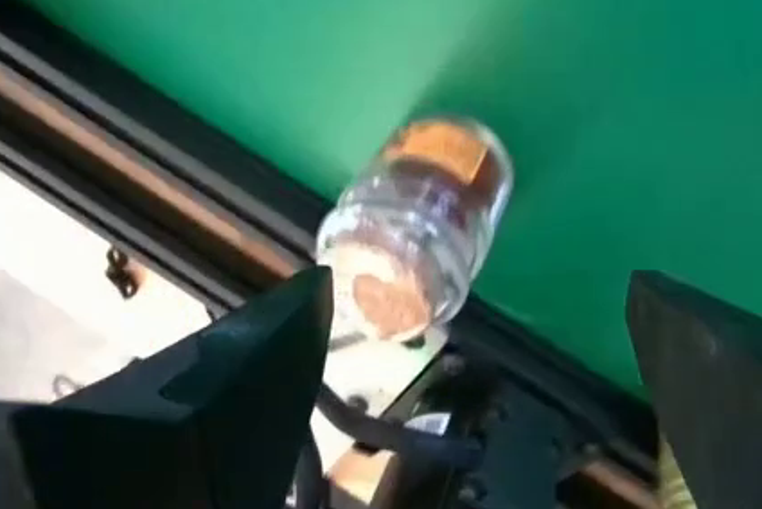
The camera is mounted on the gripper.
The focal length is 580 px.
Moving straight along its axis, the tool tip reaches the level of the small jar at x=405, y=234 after 25 mm.
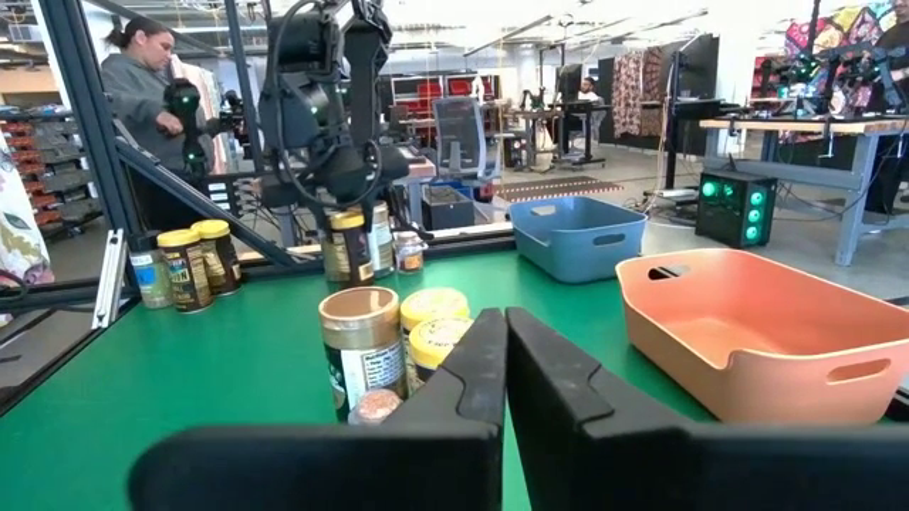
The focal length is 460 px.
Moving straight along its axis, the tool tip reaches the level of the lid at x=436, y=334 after 166 mm.
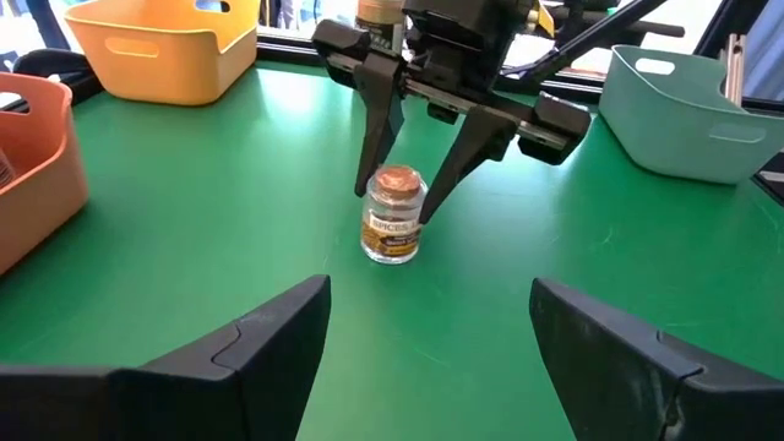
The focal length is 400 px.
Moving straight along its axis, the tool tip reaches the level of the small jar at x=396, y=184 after 134 mm.
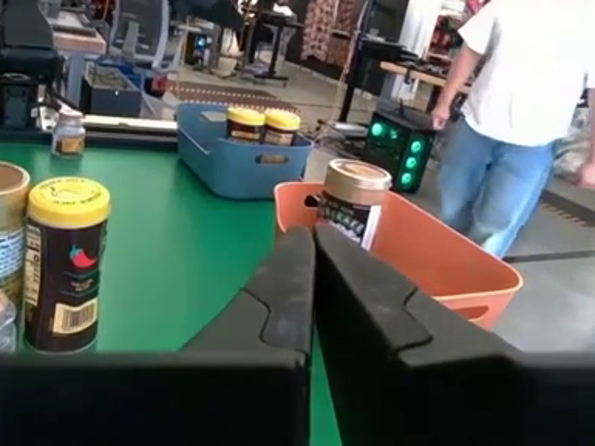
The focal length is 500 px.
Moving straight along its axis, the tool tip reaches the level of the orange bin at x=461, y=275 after 284 mm.
